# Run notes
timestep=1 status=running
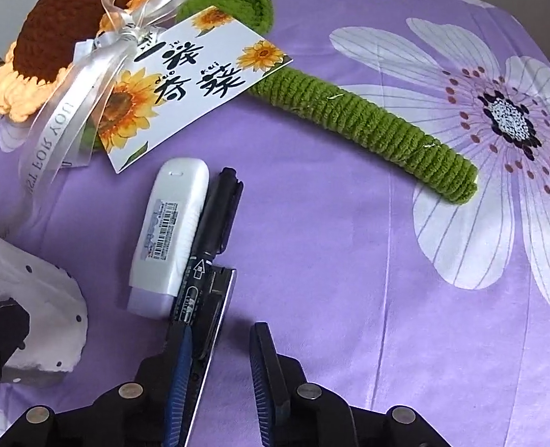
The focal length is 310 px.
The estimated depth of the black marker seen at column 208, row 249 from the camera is 13.2 cm.
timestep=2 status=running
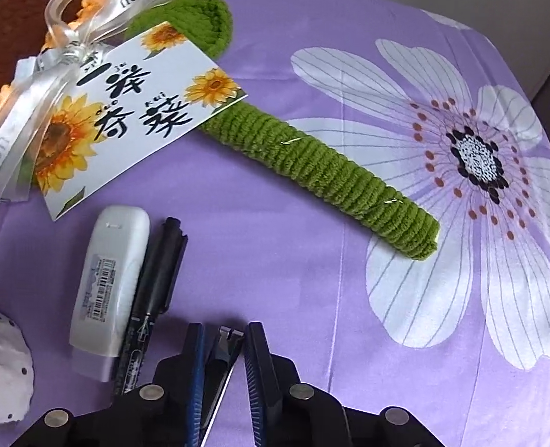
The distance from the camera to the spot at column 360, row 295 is 13.3 cm.
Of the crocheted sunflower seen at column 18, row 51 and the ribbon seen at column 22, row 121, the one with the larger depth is the crocheted sunflower.
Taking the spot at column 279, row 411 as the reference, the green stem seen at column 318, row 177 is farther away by 6.4 cm.
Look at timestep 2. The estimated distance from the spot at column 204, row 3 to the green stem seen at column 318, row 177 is 16.5 cm.
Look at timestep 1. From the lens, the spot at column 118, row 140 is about 14.6 cm away.
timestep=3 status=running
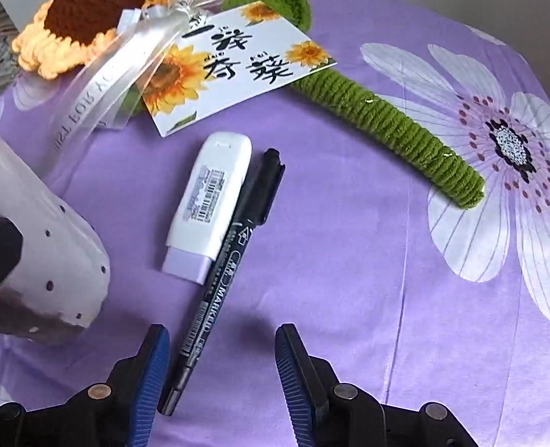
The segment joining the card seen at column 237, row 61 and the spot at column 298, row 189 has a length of 8.4 cm.
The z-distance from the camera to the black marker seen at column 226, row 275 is 13.2 cm.
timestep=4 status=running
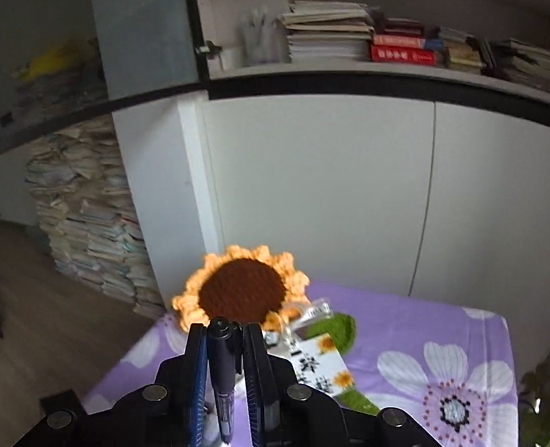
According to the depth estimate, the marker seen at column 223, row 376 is 11.1 cm from the camera.
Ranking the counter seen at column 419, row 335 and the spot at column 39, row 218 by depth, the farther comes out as the spot at column 39, row 218.
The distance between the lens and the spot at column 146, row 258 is 107.8 cm.
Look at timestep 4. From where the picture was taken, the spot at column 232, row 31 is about 66.5 cm away.
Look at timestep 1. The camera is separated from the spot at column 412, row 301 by 12.3 cm.
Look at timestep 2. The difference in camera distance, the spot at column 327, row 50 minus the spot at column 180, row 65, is 5.8 cm.
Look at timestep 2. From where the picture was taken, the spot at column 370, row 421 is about 6.9 cm away.
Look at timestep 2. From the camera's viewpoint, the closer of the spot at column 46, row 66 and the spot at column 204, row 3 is the spot at column 46, row 66.
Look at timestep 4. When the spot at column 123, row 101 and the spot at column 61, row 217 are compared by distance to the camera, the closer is the spot at column 123, row 101.
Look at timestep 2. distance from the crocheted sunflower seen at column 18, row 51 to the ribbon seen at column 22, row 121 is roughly 9.4 cm
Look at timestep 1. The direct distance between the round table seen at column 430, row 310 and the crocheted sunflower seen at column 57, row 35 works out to 29.9 cm.
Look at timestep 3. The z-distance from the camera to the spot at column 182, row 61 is 16.5 cm.
